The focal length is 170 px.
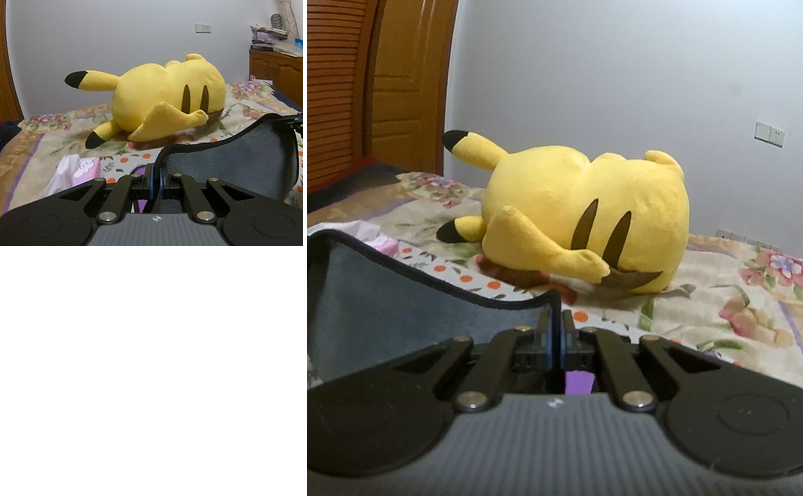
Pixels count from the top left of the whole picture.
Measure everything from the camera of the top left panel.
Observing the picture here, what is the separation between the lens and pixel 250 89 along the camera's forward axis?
822 millimetres

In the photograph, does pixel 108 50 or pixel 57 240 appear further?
pixel 108 50

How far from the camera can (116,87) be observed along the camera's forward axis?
1.572ft

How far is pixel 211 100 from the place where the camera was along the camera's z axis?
48.9 cm

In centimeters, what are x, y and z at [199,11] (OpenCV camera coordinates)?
(46.0, -110.3, 130.7)

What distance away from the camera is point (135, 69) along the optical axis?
0.50m

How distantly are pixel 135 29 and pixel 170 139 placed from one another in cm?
123.4

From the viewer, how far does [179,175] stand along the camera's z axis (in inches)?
4.09

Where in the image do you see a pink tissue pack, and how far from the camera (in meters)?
(78, 171), 0.284 meters

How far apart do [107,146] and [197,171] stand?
373 millimetres

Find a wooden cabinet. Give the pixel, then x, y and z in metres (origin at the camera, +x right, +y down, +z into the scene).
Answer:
(289, 74), at (1.212, -0.444, 1.039)

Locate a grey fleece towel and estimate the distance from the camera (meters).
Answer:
(234, 164), 0.192 meters

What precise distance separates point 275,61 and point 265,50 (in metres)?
0.20

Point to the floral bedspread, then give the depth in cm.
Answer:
[33, 152], 45.6 cm

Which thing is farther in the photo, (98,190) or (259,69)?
(259,69)

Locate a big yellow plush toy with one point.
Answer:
(166,100)

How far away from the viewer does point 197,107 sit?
49.3 cm

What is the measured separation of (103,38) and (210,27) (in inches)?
40.76

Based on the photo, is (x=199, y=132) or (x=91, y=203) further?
(x=199, y=132)

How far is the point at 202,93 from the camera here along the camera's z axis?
484 mm

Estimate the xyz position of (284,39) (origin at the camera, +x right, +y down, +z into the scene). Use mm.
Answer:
(1396, -921, 1172)

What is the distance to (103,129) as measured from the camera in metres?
0.53
